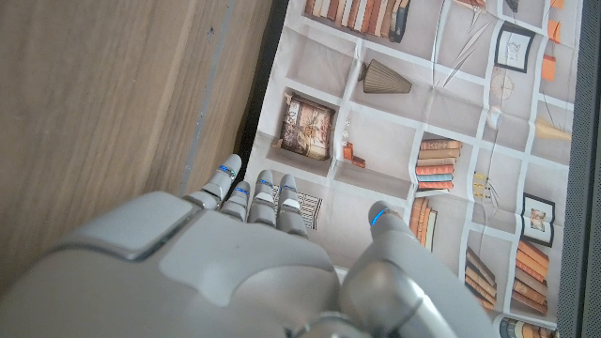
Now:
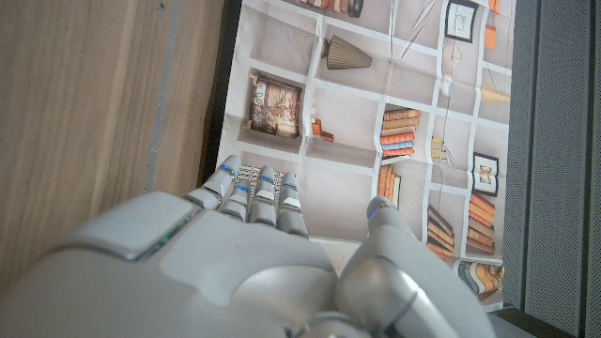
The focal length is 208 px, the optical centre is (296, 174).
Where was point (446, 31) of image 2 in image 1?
[496, 60]
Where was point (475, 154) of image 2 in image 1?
[526, 195]
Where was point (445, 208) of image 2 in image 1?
[487, 254]
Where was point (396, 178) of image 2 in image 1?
[432, 214]
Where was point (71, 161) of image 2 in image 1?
[111, 184]
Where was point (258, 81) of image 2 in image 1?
[292, 100]
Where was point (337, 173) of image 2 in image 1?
[366, 201]
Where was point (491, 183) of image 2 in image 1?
[545, 231]
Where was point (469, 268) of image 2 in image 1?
[513, 326]
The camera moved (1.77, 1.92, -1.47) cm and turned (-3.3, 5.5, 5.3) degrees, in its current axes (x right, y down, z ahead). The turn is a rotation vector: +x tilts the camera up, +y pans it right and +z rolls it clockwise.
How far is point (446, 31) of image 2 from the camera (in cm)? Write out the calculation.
Match in image 1: (496, 60)
Lens distortion: small, but non-square pixels can throw off triangulation
Depth by eye ≈ 58.6 cm
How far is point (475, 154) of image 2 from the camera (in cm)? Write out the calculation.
Match in image 1: (526, 195)
Lens distortion: small
With the camera's turn undone = (526, 195) rotated by (3.3, -5.5, -5.3) degrees = (486, 163)
Disparity in x = 486 − 475 = 11 px
Pixels from centre = 486 − 296 = 190 px
Depth = (focal length × move right − pixels from centre × move ahead) ÷ disparity = (208 × 1.77 − 190 × (-1.47)) ÷ 11 = (368.16 − (-279.3)) ÷ 11 = 647.46 ÷ 11 = 58.9 cm
